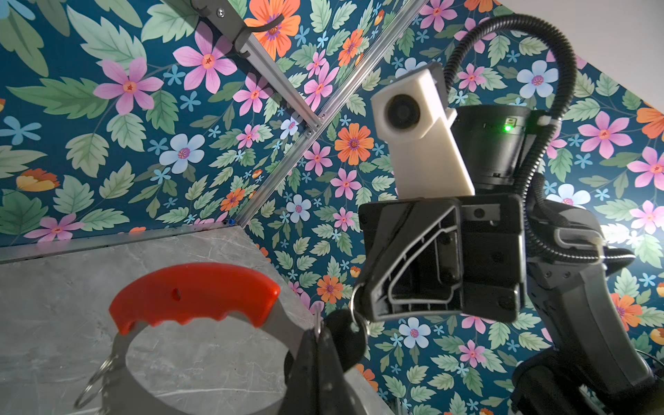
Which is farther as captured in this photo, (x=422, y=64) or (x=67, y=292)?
(x=422, y=64)

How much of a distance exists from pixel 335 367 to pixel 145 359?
382mm

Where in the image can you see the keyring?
(194,291)

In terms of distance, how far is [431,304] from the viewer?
136mm

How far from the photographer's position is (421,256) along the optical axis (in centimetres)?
14.5

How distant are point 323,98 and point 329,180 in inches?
8.89

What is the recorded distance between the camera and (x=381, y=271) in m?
0.112

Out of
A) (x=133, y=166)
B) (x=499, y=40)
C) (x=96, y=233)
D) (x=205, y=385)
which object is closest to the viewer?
(x=205, y=385)

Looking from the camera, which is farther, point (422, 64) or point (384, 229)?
point (422, 64)

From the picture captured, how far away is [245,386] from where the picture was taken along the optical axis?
1.303 ft

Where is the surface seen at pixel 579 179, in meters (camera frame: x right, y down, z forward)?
(0.642, -0.071, 0.570)

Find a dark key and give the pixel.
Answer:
[344,338]

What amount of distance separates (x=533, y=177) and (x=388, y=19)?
0.628 meters

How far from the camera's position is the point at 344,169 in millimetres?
727

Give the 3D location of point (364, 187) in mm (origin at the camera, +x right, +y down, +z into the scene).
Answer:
(141, -64, 712)

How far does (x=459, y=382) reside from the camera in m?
0.662

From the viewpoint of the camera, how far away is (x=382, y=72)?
2.266ft

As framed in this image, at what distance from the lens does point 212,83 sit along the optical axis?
0.384 m

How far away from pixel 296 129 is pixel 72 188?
496 mm
